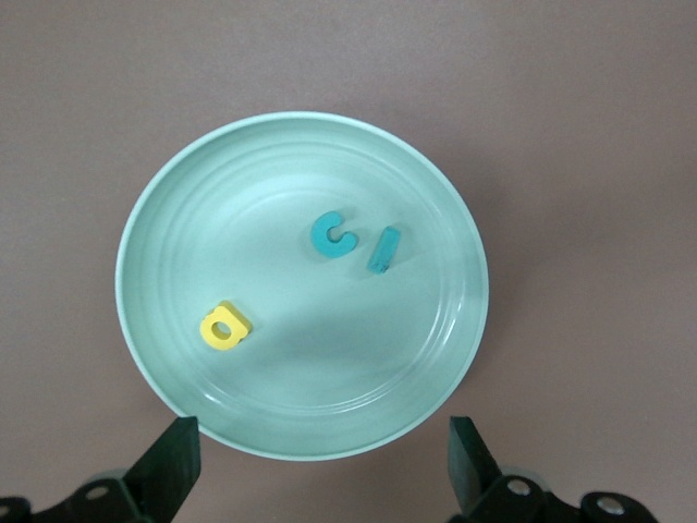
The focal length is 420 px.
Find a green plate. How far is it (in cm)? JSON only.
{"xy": [352, 354], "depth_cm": 25.8}
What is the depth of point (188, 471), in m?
0.140
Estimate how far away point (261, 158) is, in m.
0.222
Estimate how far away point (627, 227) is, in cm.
24.9
